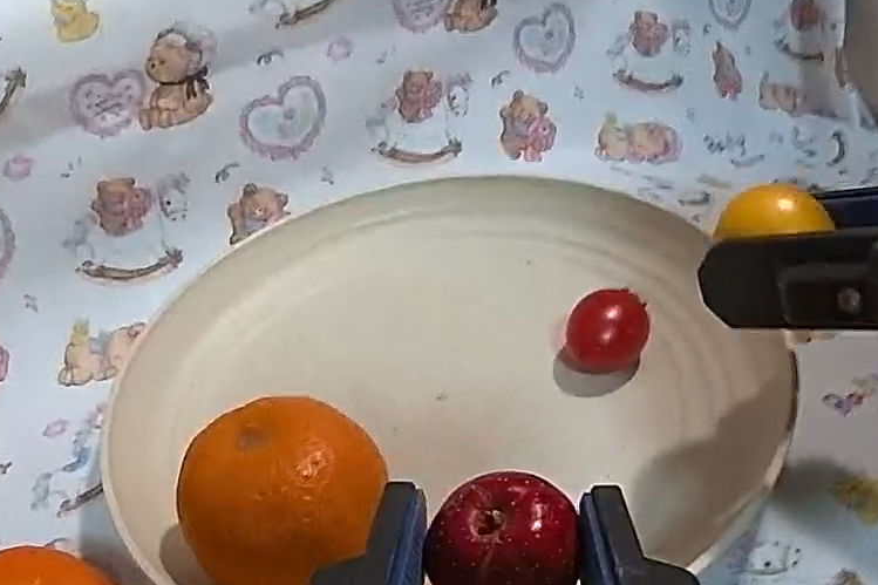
### How broad is the cherry tomato at <611, 326>? I need it in millimetres.
25 mm

### Which has the lower depth value, the plate at <422, 305> or the cherry tomato at <611, 326>?
The cherry tomato

### Tell me how far into the scene the red apple at <499, 543> sits, measured from the camera. I need it in millimetres.
109 mm

### Find the real distance, not the image one, between the cherry tomato at <611, 326> and the plate at <422, 305>. I need it in millimetres.
71 mm

